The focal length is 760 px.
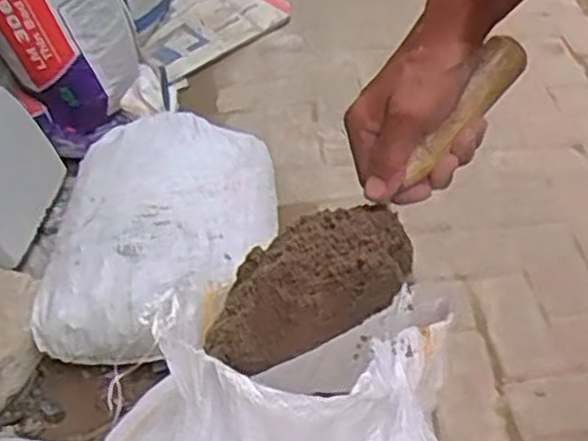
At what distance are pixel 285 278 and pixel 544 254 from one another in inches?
37.00

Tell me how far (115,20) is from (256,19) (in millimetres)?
421

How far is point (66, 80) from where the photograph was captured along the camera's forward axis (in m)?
1.43

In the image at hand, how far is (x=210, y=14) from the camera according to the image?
1.79 metres

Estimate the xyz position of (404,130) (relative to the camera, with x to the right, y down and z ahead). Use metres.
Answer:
(0.070, -0.057, 0.477)

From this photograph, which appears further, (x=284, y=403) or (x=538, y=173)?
(x=538, y=173)

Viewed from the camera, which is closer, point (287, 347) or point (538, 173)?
point (287, 347)

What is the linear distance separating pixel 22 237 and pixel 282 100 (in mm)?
607

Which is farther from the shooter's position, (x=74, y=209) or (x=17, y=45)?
(x=17, y=45)

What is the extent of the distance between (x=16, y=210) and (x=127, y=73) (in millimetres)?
392

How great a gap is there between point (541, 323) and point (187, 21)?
1.07 m

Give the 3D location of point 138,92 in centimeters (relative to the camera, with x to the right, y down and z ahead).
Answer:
(-28.6, -23.6, 140.4)

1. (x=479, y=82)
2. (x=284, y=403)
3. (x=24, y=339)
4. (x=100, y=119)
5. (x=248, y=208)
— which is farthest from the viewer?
(x=100, y=119)

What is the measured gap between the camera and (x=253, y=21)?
5.850 feet

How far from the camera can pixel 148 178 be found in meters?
1.19

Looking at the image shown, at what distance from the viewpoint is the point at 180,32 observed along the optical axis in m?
1.75

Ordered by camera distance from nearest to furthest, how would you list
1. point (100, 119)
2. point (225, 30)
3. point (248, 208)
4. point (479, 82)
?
point (479, 82), point (248, 208), point (100, 119), point (225, 30)

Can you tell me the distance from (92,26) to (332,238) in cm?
108.7

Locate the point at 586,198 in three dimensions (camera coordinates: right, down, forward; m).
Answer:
(0.535, -0.041, 1.371)

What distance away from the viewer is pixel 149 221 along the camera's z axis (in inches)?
44.58

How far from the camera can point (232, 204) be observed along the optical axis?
1.19 m

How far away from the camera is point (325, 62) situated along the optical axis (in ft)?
5.59

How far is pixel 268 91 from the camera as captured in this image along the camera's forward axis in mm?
1631
